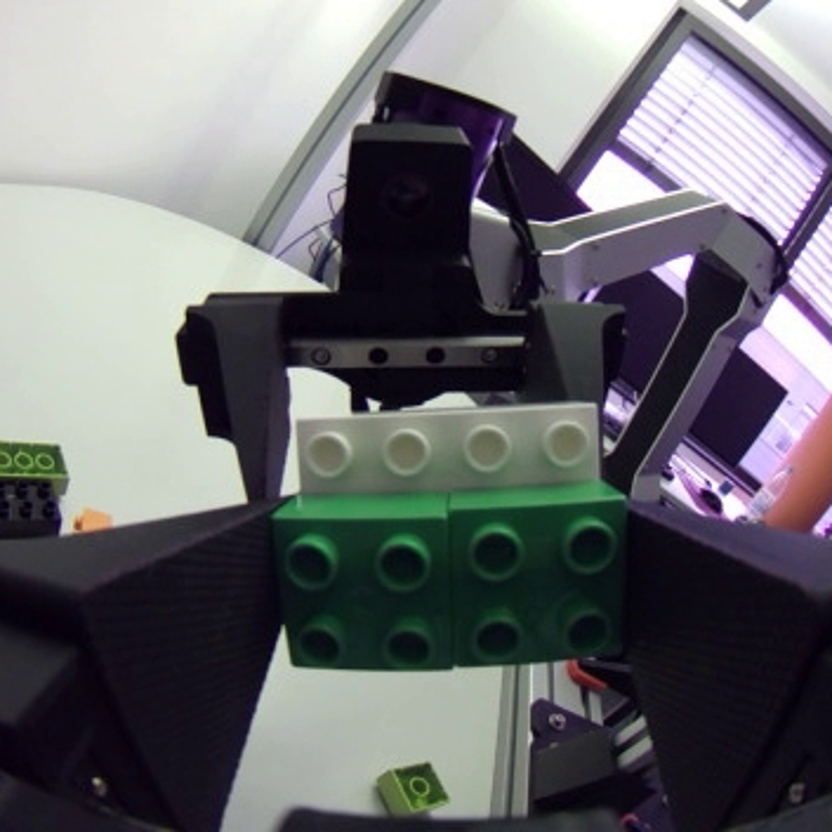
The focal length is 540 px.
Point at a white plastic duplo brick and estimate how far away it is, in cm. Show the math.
Pixel: (514, 444)
Edge pixels: (300, 457), (599, 442)
Size in the image = √((599 − 300)² + (457 − 442)²) = 299 px
Real size ≈ 6.5 cm
Depth = focal length × real size ÷ size in the image = 540 × 6.5 ÷ 299 = 11.7 cm
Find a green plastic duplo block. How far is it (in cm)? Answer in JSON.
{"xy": [411, 788], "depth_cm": 23.8}
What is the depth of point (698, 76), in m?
2.16
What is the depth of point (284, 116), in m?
1.18
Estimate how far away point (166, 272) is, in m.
0.67
